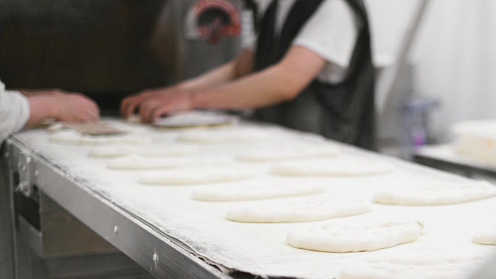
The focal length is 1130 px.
**Question:** Work out how far the flattened dough piece located at (411, 272) is from the camera's viewpoint. Reply in plain English.
**Answer:** From the viewpoint of this photo, the flattened dough piece located at (411, 272) is 1.74 metres away.

